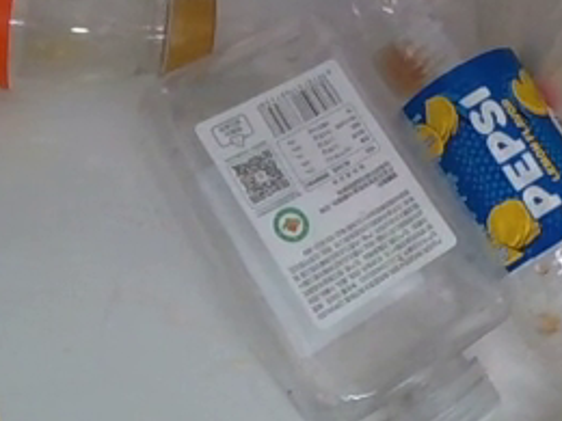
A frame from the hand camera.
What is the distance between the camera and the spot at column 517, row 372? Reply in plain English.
About 339 mm from the camera.
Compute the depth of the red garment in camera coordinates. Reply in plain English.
This image doesn't seem to have a red garment in it.
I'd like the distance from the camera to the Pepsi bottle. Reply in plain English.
308 mm.
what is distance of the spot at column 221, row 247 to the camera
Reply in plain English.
Approximately 306 mm.
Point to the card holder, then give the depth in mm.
This photo doesn't show any card holder.
